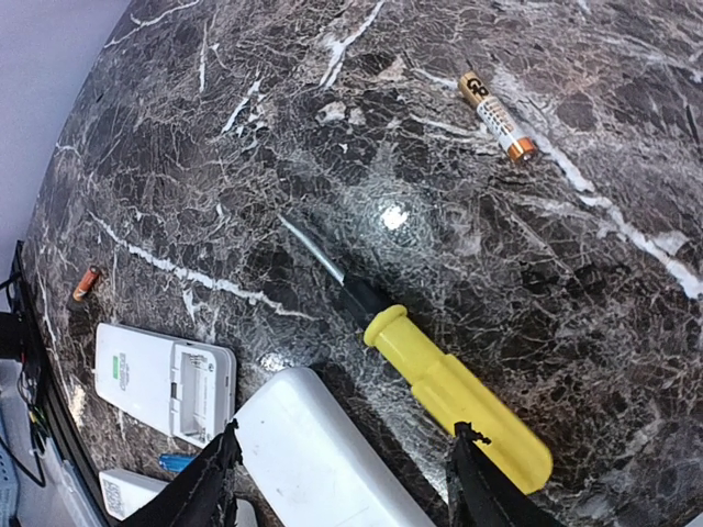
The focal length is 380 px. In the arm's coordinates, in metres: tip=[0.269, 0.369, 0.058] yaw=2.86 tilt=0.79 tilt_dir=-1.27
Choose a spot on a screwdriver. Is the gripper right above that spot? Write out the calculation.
Screwdriver: at (450, 392)
Going straight down, the gripper lands at: (402, 420)
Gap right in the picture ≈ 0.022 m
Gap up in the picture ≈ 0.014 m
Picture right, in the arm's axes = (cos(yaw), sin(yaw)) = (cos(2.86), sin(2.86)) = (-0.961, 0.278)
Picture up, in the arm's axes = (-sin(yaw), cos(yaw)) = (-0.278, -0.961)
Move = gap right × picture right + gap up × picture up = 0.022 × (-0.961, 0.278) + 0.014 × (-0.278, -0.961) = (-0.025, -0.007) m
New position = tip + move = (0.269, 0.369) + (-0.025, -0.007) = (0.244, 0.362) m
Distance to move = √((-0.025)² + (-0.007)²) = 0.026 m
Lined up (within 0.02 m)? 0.026 ≥ 0.02, so no
